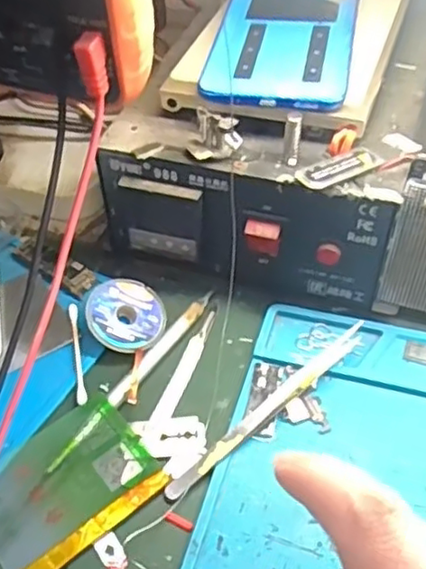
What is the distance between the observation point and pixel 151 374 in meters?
0.356

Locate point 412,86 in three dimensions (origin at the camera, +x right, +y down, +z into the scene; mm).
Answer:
(114, -113, 391)

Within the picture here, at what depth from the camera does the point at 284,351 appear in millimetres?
366

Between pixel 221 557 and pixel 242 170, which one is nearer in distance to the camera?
pixel 221 557

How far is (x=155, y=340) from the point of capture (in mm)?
369

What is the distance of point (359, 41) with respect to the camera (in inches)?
14.93

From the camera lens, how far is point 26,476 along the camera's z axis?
313 mm

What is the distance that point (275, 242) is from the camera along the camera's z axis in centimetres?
35.9

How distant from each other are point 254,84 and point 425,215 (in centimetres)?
11.4

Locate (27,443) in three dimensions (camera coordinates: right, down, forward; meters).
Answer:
(-0.095, 0.082, 0.328)

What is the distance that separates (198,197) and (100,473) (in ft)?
0.500

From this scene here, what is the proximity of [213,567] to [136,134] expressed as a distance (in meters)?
0.227

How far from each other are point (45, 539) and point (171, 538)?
2.32 inches

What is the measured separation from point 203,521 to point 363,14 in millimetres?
300

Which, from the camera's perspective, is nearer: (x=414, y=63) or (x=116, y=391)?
(x=116, y=391)

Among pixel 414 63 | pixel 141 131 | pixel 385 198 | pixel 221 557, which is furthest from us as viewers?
pixel 414 63

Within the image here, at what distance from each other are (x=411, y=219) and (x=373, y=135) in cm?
5.2

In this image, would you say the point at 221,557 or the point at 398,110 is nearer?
the point at 221,557

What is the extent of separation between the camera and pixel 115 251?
1.353ft

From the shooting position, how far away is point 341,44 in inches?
14.97

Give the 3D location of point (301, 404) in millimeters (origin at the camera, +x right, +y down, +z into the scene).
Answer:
(46, 62, 339)

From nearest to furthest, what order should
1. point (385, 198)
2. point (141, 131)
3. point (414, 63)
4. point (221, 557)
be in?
point (221, 557)
point (385, 198)
point (141, 131)
point (414, 63)

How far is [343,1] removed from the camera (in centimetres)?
42.0
